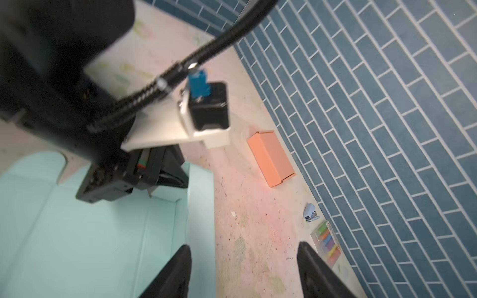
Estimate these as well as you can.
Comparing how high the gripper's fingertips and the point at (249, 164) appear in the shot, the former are lower.
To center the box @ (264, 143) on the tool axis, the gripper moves 2.7 in to the right and 4.0 in down.
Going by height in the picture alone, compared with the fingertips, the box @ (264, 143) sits higher.
